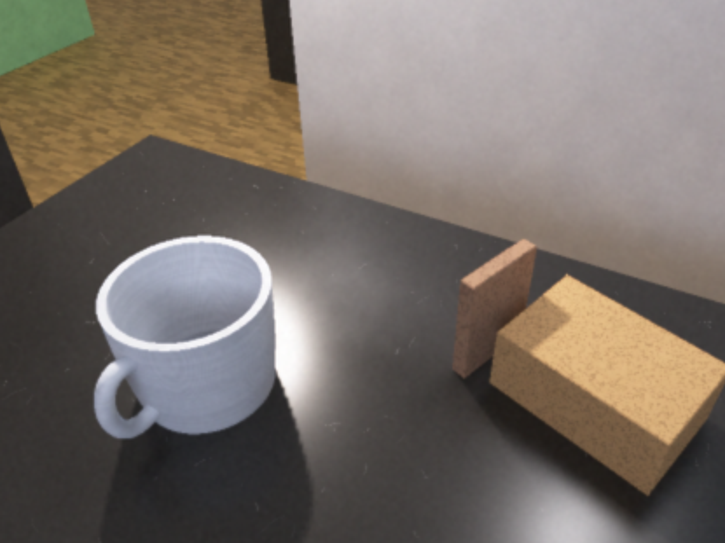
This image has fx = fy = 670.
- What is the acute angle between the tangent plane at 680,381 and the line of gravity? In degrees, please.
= 90
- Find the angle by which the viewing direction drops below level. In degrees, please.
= 41
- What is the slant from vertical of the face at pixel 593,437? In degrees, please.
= 0
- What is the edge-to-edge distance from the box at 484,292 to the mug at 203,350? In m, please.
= 0.11
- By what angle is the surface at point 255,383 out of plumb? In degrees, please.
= 6
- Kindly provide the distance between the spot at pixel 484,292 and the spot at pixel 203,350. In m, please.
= 0.16
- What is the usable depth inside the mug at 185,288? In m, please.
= 0.07
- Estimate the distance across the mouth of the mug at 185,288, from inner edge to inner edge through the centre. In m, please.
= 0.08
